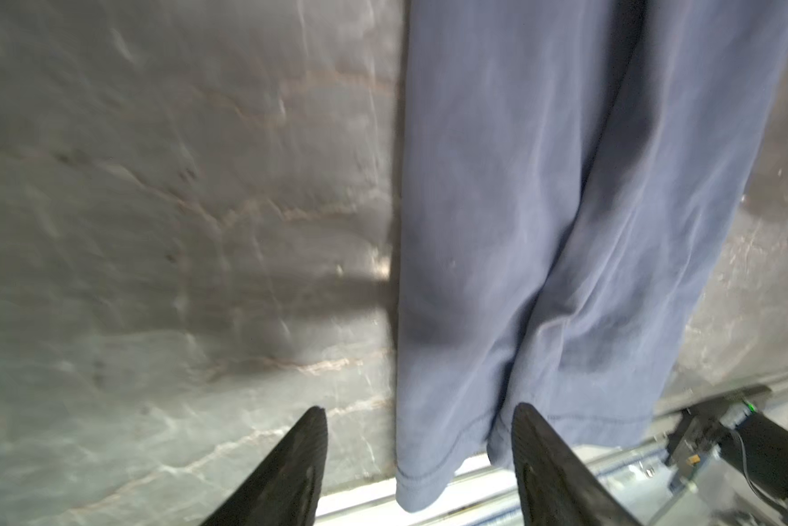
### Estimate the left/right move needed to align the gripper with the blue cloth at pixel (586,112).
Approximately 6 centimeters right.

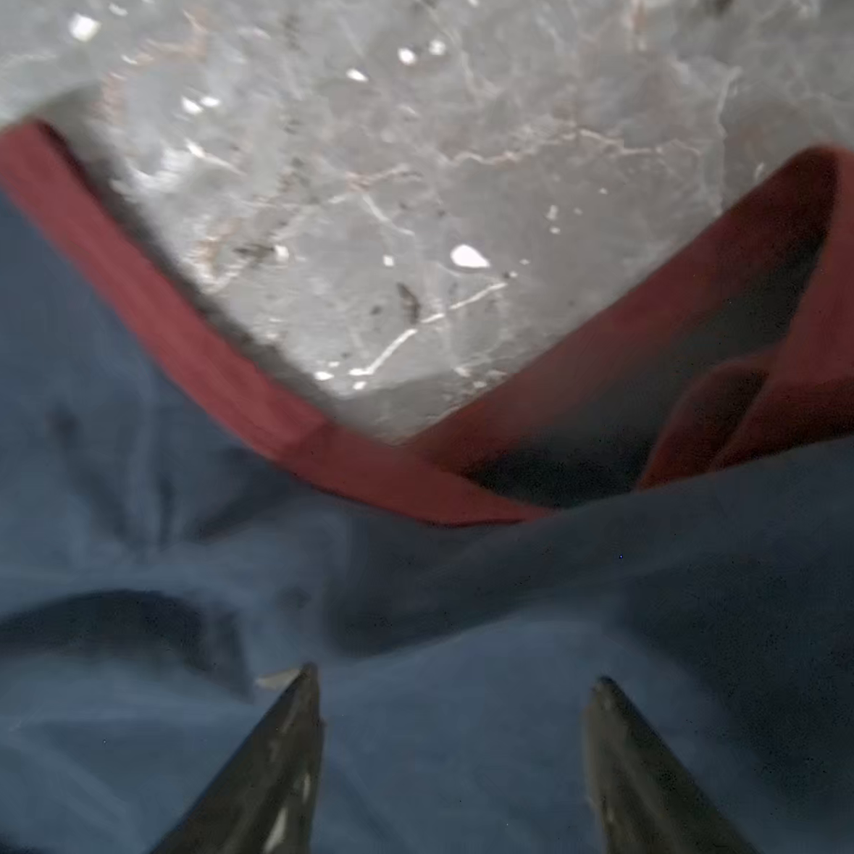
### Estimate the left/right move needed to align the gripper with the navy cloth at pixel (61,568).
Approximately 12 centimeters left.

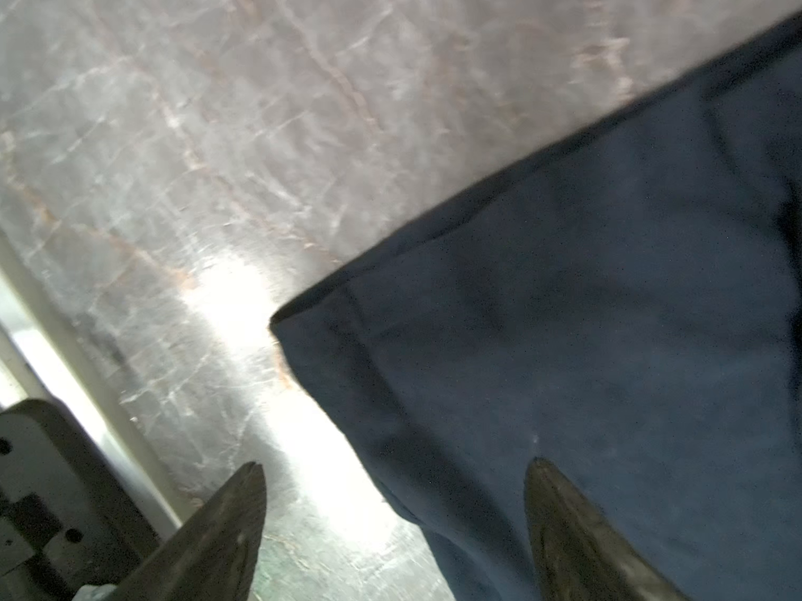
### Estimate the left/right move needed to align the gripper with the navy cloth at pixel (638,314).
Approximately 11 centimeters right.

